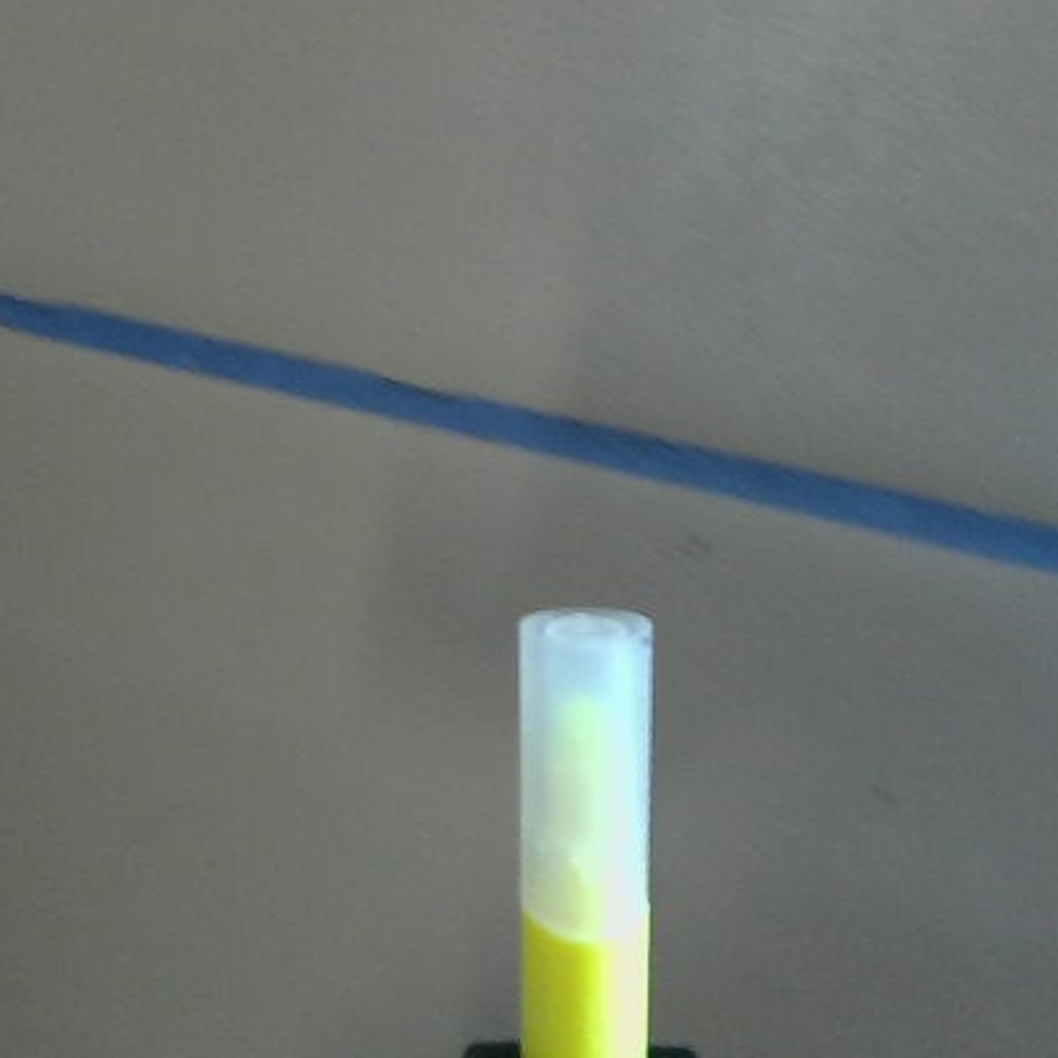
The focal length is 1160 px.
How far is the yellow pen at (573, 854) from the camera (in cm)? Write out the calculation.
Physical size: about 1.5 cm
Edge pixels: (521, 854), (649, 854)
Size in pixels = 649 - 521 = 128 px
Depth = focal length * physical size / size in pixels = 1160 * 1.5 / 128 = 13.6 cm
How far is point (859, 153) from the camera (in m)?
0.277
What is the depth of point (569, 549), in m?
0.269
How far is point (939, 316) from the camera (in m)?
0.268
